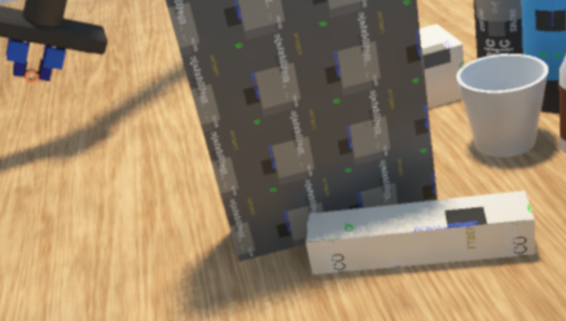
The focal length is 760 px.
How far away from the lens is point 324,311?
627mm

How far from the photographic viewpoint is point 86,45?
0.93 meters

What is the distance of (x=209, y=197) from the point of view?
2.688ft

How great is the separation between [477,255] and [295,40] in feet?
0.78

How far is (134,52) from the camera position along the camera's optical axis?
1.27m

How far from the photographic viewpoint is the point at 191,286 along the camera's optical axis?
690 millimetres

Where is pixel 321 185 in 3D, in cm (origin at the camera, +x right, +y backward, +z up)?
(3.5, -68.5, -2.3)

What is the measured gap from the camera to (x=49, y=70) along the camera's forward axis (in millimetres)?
941

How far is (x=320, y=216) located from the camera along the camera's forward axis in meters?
0.68

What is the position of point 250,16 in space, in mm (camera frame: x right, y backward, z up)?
(-26, -599, 114)

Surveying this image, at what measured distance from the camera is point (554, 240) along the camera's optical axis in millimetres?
650
